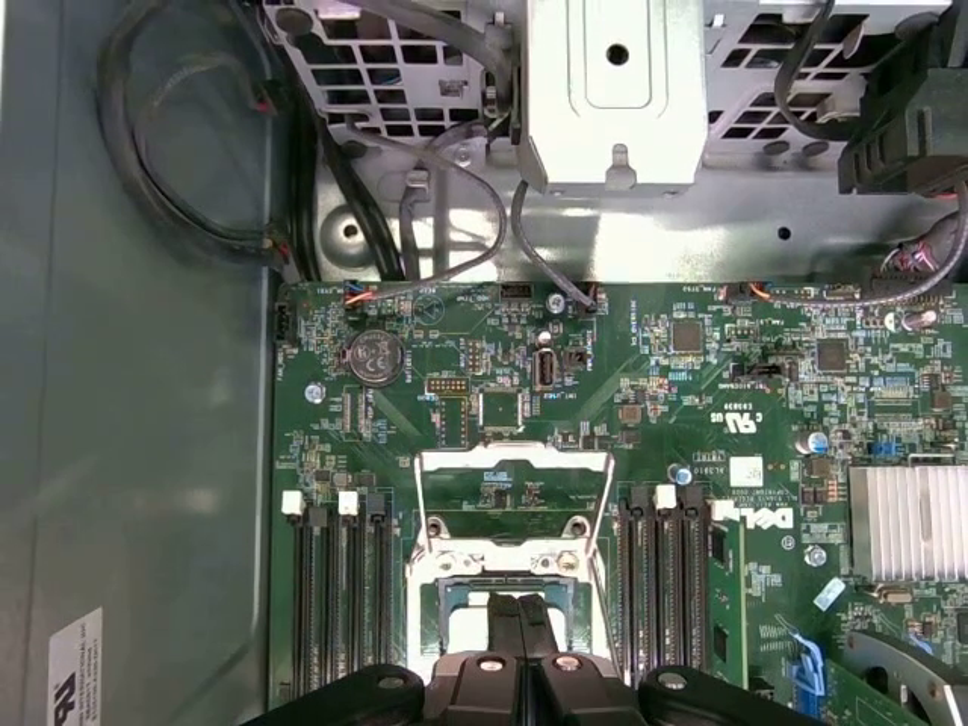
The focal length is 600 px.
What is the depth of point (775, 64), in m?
0.194
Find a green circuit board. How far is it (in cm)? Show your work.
Pixel: (707, 381)
Edges: (618, 642), (622, 287)
Span in the image = √((622 - 618)² + (642 - 287)²) = 355 px
True span ≈ 13.8 cm
Depth = focal length × true span / span in the image = 600 × 13.8 / 355 = 23.3 cm
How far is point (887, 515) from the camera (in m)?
0.223
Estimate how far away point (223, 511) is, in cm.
19.5
